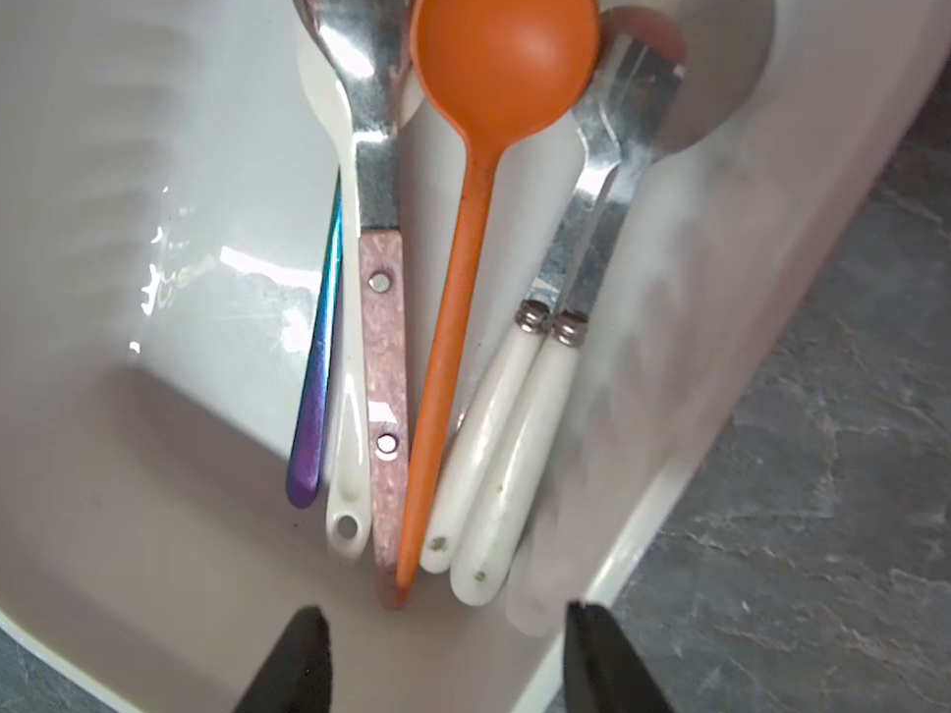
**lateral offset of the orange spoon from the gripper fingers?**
1.2 cm to the right

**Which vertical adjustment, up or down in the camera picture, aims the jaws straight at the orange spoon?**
up

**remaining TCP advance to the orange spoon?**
8.9 cm

